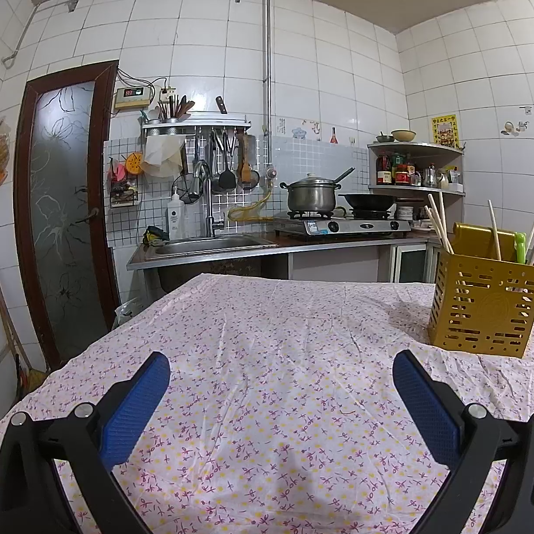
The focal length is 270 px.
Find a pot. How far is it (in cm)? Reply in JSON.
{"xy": [312, 194], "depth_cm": 125.2}
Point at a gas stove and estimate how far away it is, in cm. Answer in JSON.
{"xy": [307, 225], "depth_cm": 114.7}
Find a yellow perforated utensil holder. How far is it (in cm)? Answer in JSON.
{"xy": [485, 300], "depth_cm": 26.8}
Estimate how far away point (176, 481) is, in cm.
14.1
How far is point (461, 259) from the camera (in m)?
0.272
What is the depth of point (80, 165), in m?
1.079
